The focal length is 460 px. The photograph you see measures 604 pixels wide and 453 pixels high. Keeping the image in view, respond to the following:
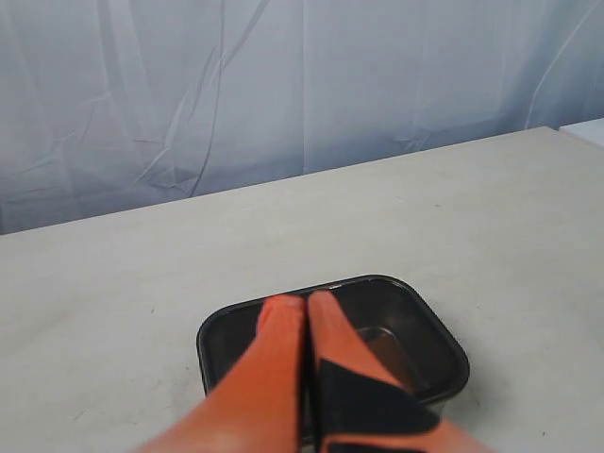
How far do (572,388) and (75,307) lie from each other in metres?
0.530

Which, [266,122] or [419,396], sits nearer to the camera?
[419,396]

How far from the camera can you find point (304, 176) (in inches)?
31.92

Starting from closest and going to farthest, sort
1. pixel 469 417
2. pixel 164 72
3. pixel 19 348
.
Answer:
pixel 469 417
pixel 19 348
pixel 164 72

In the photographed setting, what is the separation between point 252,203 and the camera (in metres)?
0.730

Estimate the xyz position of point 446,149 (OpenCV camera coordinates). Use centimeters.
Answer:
(29.4, -11.2, 93.9)

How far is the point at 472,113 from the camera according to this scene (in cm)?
98.9

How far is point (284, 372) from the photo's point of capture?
80 millimetres

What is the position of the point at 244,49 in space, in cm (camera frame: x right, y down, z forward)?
(-8.7, -24.1, 72.2)

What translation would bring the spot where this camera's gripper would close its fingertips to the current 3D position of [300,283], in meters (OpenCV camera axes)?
(-0.002, 0.065, 0.455)

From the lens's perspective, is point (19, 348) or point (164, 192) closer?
point (19, 348)

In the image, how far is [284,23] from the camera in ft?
2.383

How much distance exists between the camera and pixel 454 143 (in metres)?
1.016

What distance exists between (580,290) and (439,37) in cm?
50.4

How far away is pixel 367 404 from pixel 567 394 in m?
0.480

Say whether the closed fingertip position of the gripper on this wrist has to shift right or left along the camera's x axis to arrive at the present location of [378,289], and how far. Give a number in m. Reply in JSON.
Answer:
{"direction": "right", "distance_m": 0.082}

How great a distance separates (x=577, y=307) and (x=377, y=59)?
1.647ft

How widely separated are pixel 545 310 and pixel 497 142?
0.513 meters

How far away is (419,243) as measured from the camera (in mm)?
658

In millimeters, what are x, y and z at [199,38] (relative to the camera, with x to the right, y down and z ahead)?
(-149, -246, 688)

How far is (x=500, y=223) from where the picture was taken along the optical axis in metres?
0.716

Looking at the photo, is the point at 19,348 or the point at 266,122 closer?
the point at 19,348

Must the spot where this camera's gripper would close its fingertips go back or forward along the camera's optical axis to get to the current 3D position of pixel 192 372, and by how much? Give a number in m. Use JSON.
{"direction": "forward", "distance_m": 0.341}

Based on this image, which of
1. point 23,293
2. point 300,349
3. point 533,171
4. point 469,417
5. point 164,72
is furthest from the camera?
point 533,171

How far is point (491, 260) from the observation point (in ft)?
2.082

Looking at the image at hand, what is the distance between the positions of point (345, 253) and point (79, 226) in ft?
1.245

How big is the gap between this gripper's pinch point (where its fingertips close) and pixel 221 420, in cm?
5.6
